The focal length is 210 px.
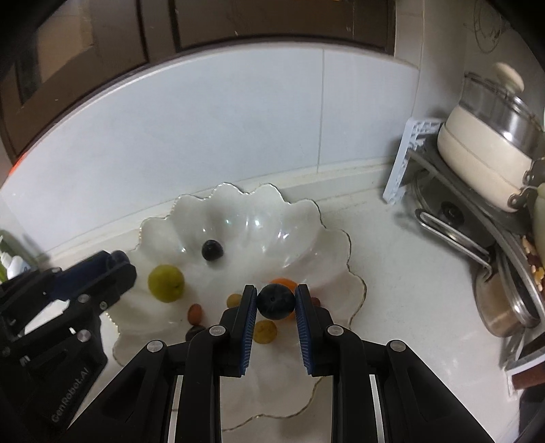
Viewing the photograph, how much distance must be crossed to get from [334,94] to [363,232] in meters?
0.211

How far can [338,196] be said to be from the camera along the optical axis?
1.182 ft

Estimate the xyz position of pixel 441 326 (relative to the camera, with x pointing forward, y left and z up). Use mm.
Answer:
(200, -229, -128)

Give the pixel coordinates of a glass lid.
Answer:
(487, 97)

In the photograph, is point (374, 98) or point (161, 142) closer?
point (161, 142)

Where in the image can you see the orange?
[281, 281]

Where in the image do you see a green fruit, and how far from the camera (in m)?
[166,284], 0.217 m

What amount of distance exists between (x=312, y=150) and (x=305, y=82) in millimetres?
106

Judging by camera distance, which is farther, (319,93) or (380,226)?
(380,226)

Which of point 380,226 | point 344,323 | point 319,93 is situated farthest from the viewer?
point 380,226

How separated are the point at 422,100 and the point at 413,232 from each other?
0.245m

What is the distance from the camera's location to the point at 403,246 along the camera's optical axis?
289 millimetres

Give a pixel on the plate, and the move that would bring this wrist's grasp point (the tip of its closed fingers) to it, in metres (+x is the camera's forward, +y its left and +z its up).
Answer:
(357, 293), offset (0.051, -0.075, -0.019)

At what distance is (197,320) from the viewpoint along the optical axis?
214mm

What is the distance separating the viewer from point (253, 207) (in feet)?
0.925

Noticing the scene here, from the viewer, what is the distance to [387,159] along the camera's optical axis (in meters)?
0.344

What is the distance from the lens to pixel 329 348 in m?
0.073

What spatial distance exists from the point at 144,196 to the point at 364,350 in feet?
1.040

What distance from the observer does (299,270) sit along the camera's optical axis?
25.3 cm

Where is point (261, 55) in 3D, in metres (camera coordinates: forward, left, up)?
(0.170, 0.016, 0.199)

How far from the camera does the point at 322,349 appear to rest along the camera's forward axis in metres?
0.073
